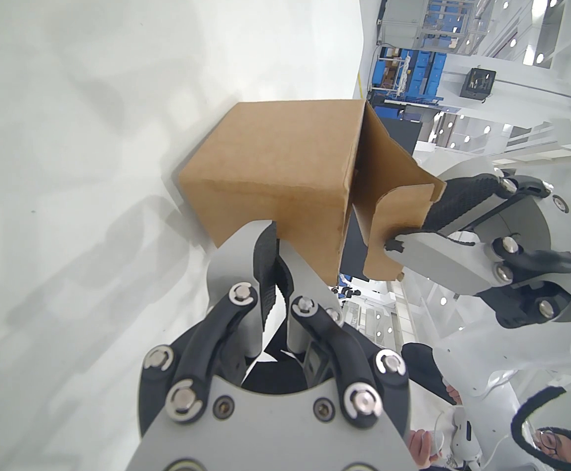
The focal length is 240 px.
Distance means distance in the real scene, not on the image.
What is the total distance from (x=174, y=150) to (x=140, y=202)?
0.033 m

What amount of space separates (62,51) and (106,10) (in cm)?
2.3

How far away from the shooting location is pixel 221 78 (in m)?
0.138

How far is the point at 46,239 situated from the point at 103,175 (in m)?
0.031

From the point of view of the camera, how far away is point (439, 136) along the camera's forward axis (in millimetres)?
6906

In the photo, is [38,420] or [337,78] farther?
[337,78]

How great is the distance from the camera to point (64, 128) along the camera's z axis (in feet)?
0.235

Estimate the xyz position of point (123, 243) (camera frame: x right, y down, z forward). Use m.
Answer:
(-0.075, 0.004, 0.103)

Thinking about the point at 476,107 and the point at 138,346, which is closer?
the point at 138,346

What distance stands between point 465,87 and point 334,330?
8369 mm

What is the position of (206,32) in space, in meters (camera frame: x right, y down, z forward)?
(-0.041, -0.105, 0.118)

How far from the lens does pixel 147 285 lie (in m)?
0.122

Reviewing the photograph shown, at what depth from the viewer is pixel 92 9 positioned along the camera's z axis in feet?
0.226

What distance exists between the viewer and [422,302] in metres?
6.215

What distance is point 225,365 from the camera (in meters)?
0.073

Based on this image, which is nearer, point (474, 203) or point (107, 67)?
point (107, 67)

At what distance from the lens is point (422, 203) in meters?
0.099
